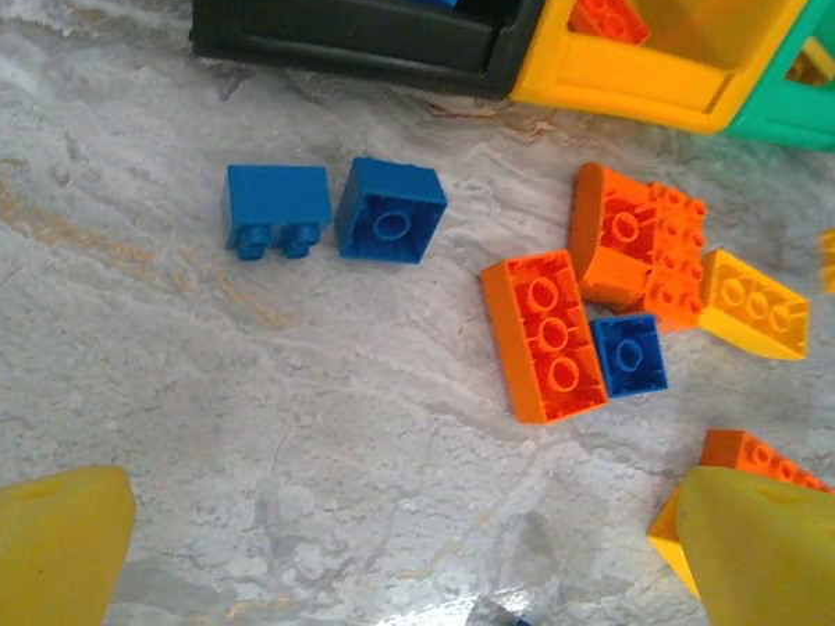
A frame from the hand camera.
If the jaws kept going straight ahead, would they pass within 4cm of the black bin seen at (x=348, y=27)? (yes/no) No.
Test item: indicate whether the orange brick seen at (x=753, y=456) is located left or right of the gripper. right
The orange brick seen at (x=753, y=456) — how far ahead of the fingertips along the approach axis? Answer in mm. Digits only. 118
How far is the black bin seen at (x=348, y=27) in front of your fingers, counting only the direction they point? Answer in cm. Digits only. 14.0
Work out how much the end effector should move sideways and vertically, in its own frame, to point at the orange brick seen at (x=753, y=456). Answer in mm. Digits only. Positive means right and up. (156, -97)
